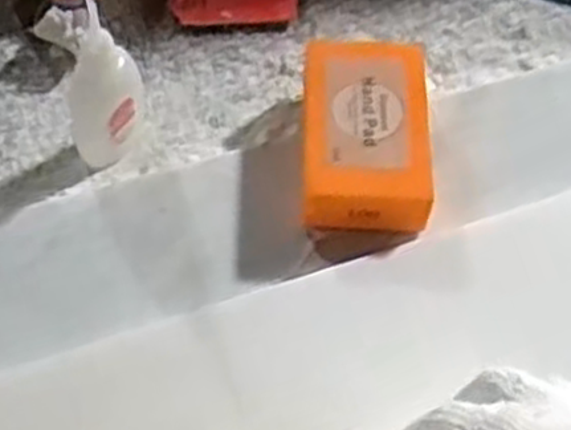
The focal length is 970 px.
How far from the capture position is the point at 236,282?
0.447 m

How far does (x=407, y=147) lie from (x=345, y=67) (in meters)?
0.053

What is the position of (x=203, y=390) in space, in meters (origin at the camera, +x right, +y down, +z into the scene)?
(-0.035, 0.074, 0.408)

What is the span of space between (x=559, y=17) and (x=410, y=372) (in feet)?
0.793

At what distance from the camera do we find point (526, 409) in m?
0.344

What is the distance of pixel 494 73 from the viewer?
20.91 inches

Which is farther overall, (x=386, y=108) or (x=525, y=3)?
(x=525, y=3)

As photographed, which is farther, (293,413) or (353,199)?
(353,199)

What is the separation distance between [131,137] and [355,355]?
0.542ft

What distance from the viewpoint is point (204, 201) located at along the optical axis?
469 mm

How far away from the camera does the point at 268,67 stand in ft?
1.723

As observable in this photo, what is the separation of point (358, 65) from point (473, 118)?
7.0cm

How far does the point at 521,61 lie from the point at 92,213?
248mm

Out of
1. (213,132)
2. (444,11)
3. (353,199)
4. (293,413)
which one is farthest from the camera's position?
(444,11)

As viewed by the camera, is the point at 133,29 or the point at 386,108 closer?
the point at 386,108

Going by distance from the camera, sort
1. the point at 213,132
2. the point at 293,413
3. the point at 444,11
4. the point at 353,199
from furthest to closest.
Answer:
the point at 444,11 > the point at 213,132 > the point at 353,199 > the point at 293,413

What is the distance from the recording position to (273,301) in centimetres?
43.5

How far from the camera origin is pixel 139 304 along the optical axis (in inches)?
17.33

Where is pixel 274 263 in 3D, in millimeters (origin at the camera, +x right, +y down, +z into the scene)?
(-5, 23, 454)

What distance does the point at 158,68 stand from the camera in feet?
1.717

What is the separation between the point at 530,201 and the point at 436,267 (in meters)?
0.064

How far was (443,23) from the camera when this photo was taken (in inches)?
21.64

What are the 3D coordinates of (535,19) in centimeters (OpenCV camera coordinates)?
(14.1, -11.0, 55.3)
